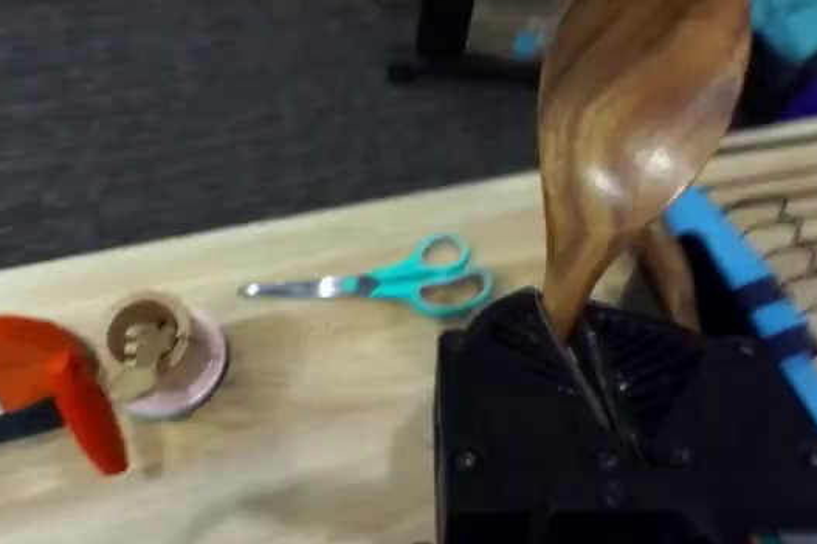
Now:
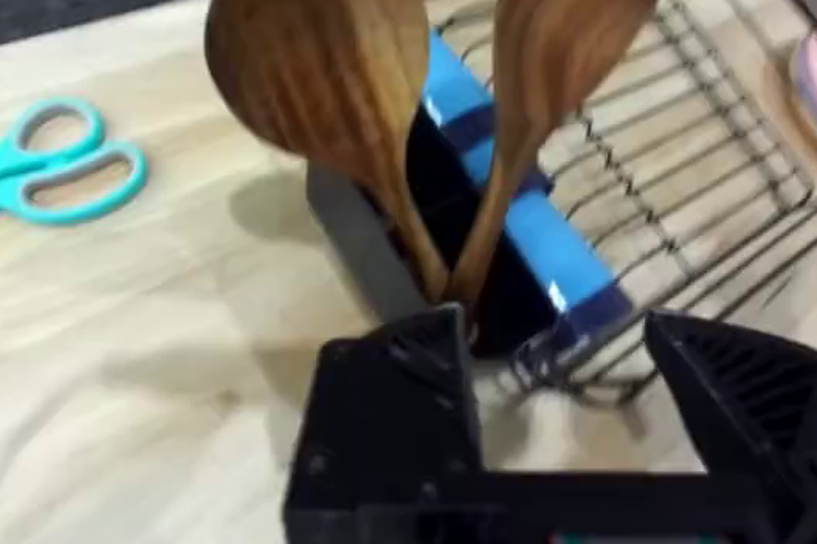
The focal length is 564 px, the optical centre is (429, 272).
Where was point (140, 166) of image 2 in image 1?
[489, 285]
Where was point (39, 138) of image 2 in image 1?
[432, 256]
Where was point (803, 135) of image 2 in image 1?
out of view
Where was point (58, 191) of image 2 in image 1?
[438, 294]
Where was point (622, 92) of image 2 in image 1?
out of view
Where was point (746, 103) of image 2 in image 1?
out of view
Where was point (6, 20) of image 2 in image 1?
[322, 153]
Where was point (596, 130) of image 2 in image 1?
out of view
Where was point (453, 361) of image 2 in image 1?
on the gripper
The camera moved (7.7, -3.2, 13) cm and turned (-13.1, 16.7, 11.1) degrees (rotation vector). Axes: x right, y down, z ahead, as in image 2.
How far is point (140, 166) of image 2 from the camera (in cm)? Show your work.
Match in image 1: (489, 285)
Lens distortion: small
Corrected for the turn = (489, 285) rotated by (13.1, -16.7, -11.1) degrees = (311, 158)
Parallax in x = 311 - 140 = 171 px
Pixels from centre = 311 - 429 = -118 px
Depth = (focal length × move right - pixels from centre × move ahead) / parallax = (564 × 7.7 - (-118) × 13) / 171 = (4342.8 - (-1534)) / 171 = 5876.8 / 171 = 34.4 cm
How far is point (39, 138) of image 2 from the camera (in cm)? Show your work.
Match in image 1: (432, 256)
Lens distortion: small
Corrected for the turn = (432, 256) rotated by (13.1, -16.7, -11.1) degrees = (244, 137)
Parallax in x = 244 - 39 = 205 px
Pixels from centre = 244 - 429 = -185 px
Depth = (focal length × move right - pixels from centre × move ahead) / parallax = (564 × 7.7 - (-185) × 13) / 205 = (4342.8 - (-2405)) / 205 = 6747.8 / 205 = 32.9 cm
